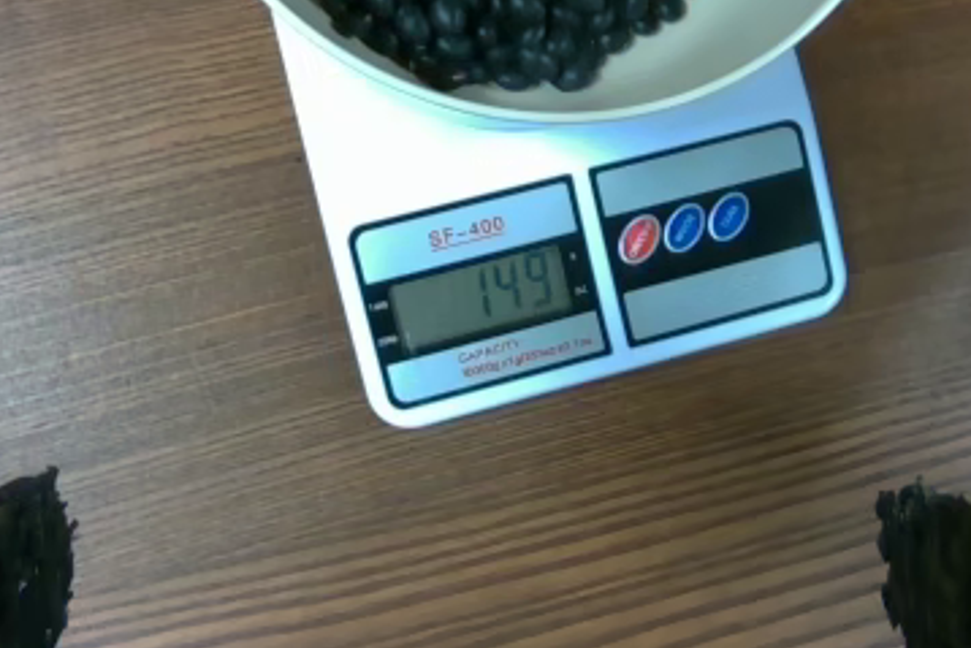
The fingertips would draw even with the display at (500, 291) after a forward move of 155 millimetres.
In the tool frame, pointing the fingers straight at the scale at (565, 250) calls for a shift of 20 millimetres to the right and 51 millimetres down.
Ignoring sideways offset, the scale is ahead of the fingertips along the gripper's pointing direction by 162 millimetres.
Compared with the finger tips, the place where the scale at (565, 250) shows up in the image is higher.
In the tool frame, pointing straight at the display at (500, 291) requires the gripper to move down.
